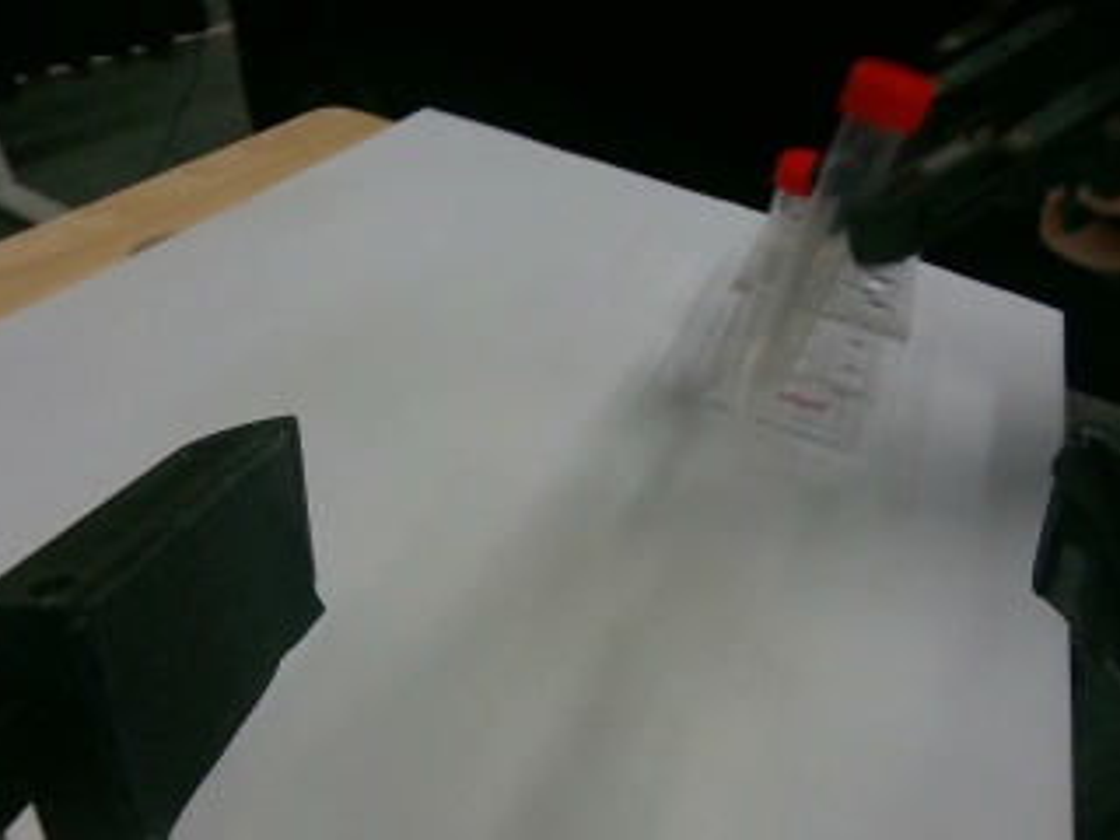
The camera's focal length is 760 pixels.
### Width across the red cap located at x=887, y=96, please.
About 0.020 m across.

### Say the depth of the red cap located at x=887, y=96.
Approximately 0.190 m.

